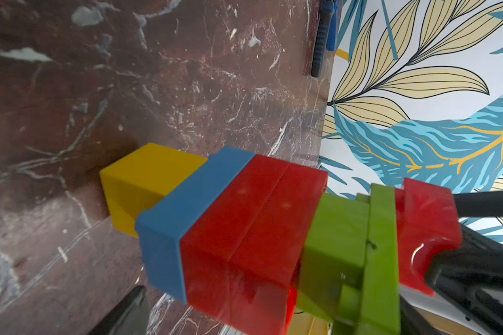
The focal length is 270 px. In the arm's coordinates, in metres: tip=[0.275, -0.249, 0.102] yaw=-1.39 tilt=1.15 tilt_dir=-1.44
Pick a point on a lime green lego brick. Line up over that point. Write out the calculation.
Lime green lego brick: at (333, 258)
Spot straight below the gripper: (260, 294)
Offset right in the picture: about 0.008 m
Offset up in the picture: about 0.020 m
Picture right, in the arm's axes = (cos(yaw), sin(yaw)) = (cos(-1.39), sin(-1.39)) = (0.180, -0.984)
Picture up, in the arm's axes = (-sin(yaw), cos(yaw)) = (0.984, 0.180)
Move = offset right * picture right + offset up * picture up = 0.008 * (0.180, -0.984) + 0.020 * (0.984, 0.180) = (0.021, -0.004) m
Target = tip + move = (0.275, -0.249) + (0.021, -0.004) = (0.296, -0.253) m
Distance to move = sqrt(0.021^2 + (-0.004)^2) = 0.021 m
Lined up before moving (within 0.02 m)? 0.021 >= 0.02, so no
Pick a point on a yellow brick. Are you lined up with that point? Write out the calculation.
Yellow brick: at (145, 175)
Spot straight below the gripper: (260, 294)
Offset right in the picture: about 0.016 m, after correcting for the viewing angle (in raw pixels, the point is left of the landing spot)
Offset up in the picture: about 0.019 m
Picture right, in the arm's axes = (cos(yaw), sin(yaw)) = (cos(-1.39), sin(-1.39)) = (0.180, -0.984)
Picture up, in the arm's axes = (-sin(yaw), cos(yaw)) = (0.984, 0.180)
Move = offset right * picture right + offset up * picture up = 0.016 * (0.180, -0.984) + 0.019 * (0.984, 0.180) = (0.022, -0.012) m
Target = tip + move = (0.275, -0.249) + (0.022, -0.012) = (0.297, -0.261) m
Distance to move = sqrt(0.022^2 + (-0.012)^2) = 0.025 m
Lined up (within 0.02 m)? 0.025 >= 0.02, so no
